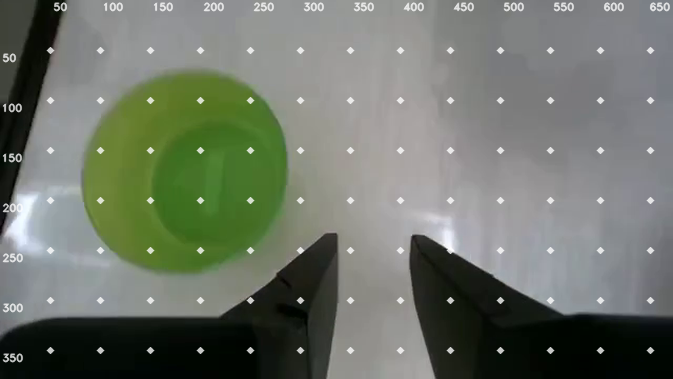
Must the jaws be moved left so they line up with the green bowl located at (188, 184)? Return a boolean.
true
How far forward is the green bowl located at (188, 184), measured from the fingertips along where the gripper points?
5.3 inches
